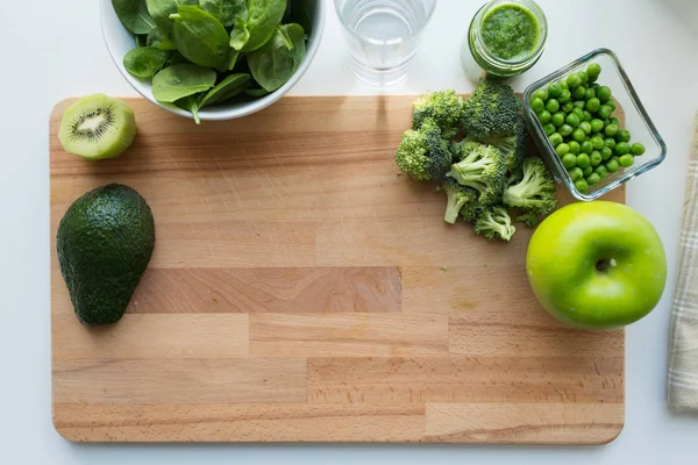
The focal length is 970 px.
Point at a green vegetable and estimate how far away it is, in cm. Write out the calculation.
Location: (105, 251)
Endpoints: (92, 326), (115, 184)
Span in pixels = sqrt((115 - 92)**2 + (326 - 184)**2) = 144 px
True span ~ 9.5 cm
Depth = focal length * true span / span in pixels = 970 * 9.5 / 144 = 64.0 cm
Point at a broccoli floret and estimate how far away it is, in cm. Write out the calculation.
Location: (481, 171)
Endpoints: (463, 143), (498, 201)
Span in pixels = sqrt((498 - 463)**2 + (201 - 143)**2) = 68 px
True span ~ 4.5 cm
Depth = focal length * true span / span in pixels = 970 * 4.5 / 68 = 64.2 cm
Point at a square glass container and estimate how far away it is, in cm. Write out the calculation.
Location: (627, 120)
Endpoints: (568, 65), (632, 178)
Span in pixels = sqrt((632 - 568)**2 + (178 - 65)**2) = 130 px
True span ~ 8.6 cm
Depth = focal length * true span / span in pixels = 970 * 8.6 / 130 = 64.2 cm
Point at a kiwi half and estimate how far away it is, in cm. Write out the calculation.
Location: (98, 127)
Endpoints: (58, 134), (135, 121)
Span in pixels = sqrt((135 - 58)**2 + (134 - 121)**2) = 78 px
True span ~ 5.2 cm
Depth = focal length * true span / span in pixels = 970 * 5.2 / 78 = 64.7 cm
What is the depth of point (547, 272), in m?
0.61
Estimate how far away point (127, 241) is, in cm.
64.1
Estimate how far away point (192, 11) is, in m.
0.58
